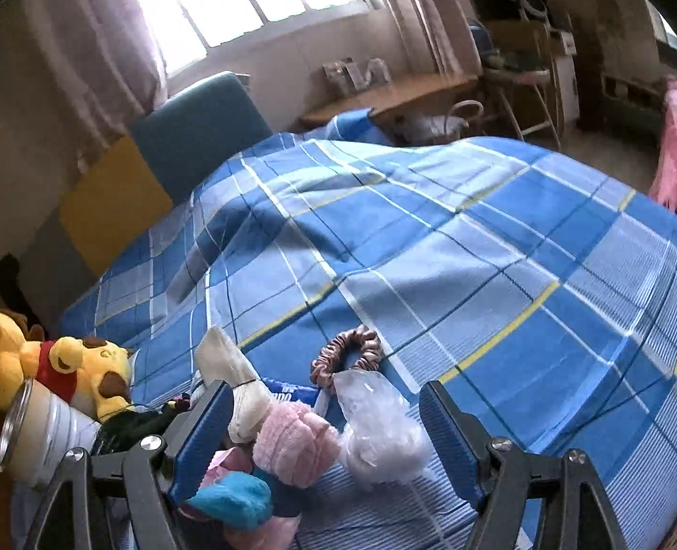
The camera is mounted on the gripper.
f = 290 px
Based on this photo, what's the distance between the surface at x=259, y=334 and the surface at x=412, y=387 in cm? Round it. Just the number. 18
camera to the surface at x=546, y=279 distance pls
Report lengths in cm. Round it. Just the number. 23
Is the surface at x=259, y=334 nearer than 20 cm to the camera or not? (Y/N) N
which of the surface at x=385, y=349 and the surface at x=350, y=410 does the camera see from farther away surface at x=385, y=349
